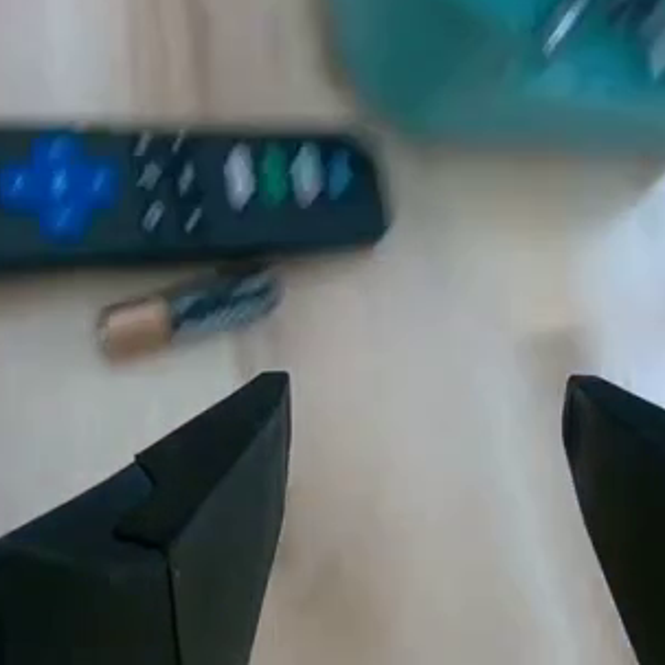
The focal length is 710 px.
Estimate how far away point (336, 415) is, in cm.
21.4
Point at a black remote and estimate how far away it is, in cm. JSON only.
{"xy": [121, 198], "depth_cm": 19.2}
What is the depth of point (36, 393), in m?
0.181
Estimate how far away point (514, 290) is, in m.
0.260
